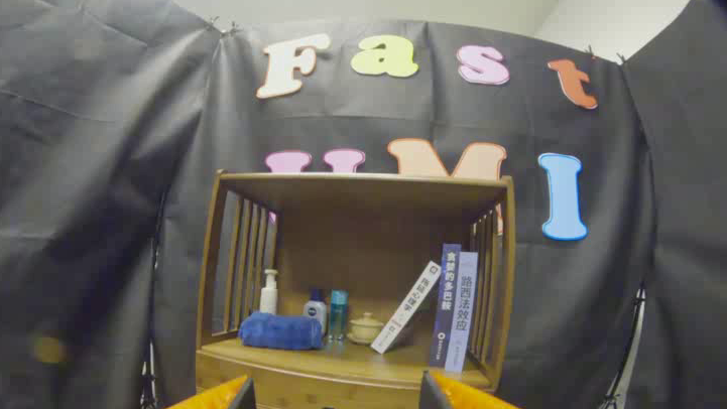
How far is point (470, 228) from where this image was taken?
0.85 m

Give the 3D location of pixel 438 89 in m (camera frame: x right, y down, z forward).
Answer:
(0.265, -0.476, 1.089)

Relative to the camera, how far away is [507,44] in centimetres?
115.9

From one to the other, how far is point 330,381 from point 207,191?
0.77 meters

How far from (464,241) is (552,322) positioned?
388 mm

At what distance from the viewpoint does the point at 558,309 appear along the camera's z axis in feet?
2.60

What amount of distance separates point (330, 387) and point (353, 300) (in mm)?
406

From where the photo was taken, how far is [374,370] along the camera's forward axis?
0.52m

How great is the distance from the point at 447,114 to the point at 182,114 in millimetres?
898

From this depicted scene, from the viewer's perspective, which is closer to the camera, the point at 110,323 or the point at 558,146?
the point at 110,323

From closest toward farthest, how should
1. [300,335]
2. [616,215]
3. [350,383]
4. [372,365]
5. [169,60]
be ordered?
1. [350,383]
2. [372,365]
3. [300,335]
4. [616,215]
5. [169,60]

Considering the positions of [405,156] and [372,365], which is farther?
[405,156]

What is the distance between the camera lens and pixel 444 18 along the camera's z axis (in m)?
1.26

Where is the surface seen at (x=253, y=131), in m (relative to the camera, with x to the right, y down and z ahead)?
(-0.382, -0.309, 1.107)

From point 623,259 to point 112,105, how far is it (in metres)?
1.66

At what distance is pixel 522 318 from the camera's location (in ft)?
2.63

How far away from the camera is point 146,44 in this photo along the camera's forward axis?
34.59 inches

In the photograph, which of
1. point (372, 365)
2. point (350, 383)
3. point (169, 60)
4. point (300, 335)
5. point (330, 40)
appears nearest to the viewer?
point (350, 383)

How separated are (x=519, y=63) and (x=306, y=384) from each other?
1.40 metres

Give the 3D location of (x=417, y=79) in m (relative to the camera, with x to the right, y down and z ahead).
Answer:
(0.200, -0.530, 1.115)

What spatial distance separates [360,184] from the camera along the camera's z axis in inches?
24.62

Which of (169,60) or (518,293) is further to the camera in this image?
(169,60)

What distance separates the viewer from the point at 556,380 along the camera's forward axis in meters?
0.73
